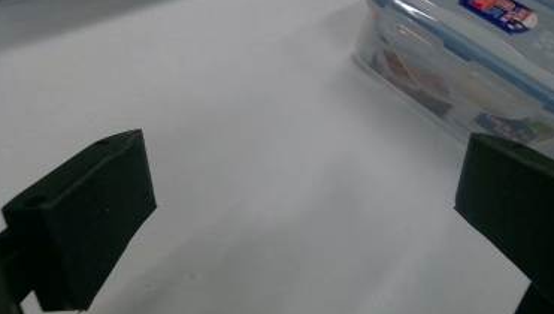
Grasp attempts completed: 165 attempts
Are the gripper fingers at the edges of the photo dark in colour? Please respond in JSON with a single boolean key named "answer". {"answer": true}
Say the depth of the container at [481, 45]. 14.9cm
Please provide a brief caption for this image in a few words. Clear plastic container beside an open gripper
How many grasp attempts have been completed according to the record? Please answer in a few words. 165 attempts
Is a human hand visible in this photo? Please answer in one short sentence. No, there is no human hand visible in the photo.
